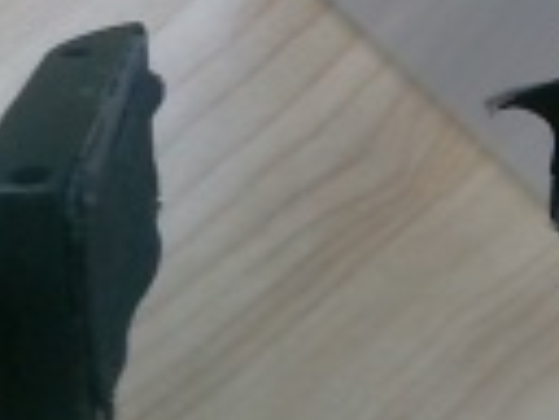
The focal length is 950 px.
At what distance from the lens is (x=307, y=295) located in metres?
0.195

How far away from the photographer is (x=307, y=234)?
199 millimetres

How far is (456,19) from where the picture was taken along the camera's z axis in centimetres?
18.6

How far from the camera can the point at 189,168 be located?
7.96 inches

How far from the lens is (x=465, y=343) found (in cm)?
19.4

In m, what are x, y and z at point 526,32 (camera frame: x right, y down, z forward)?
(0.045, -0.033, 0.172)

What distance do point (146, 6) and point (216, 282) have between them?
0.067 m

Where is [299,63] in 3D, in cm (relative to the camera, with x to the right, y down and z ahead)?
(0.4, -3.3, 21.3)

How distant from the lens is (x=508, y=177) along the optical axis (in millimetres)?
209

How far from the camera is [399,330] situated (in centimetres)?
19.4

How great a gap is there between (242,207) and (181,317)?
26mm

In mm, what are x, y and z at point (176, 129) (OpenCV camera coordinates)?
(-22, -18, 205)

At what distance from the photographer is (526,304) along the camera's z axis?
0.650ft

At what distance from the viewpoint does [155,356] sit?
0.188 meters

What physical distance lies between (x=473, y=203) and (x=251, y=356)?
0.058 m
